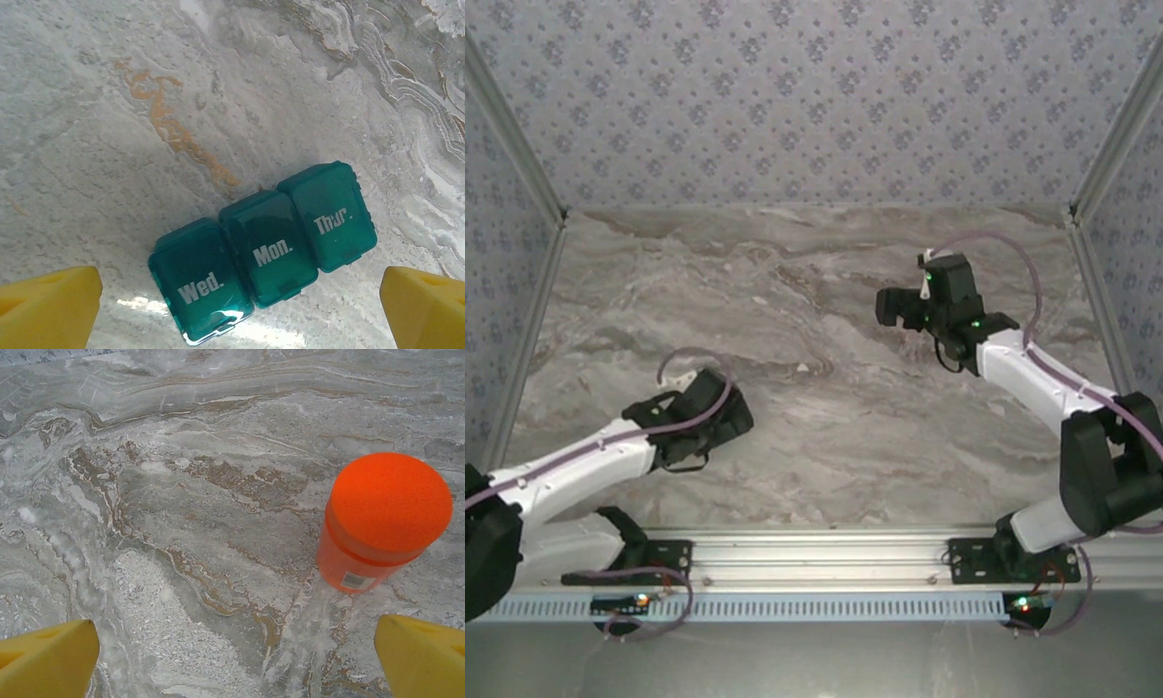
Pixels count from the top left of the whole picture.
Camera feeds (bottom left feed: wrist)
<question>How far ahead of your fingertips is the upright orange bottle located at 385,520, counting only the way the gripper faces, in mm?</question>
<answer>Approximately 44 mm</answer>
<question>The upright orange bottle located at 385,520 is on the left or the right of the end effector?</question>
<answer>Right</answer>
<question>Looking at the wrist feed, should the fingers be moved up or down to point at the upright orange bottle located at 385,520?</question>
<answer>Up</answer>
